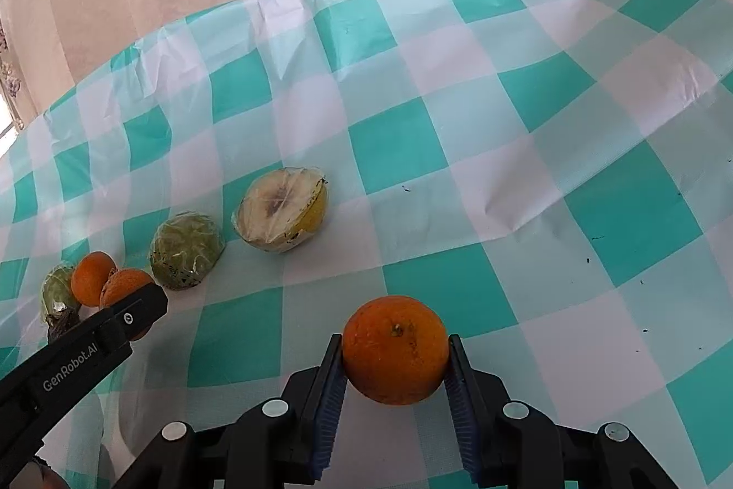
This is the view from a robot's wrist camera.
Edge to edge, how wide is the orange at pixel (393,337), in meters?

approx. 0.034 m

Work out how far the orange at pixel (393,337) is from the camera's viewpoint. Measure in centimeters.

approx. 9.9 cm

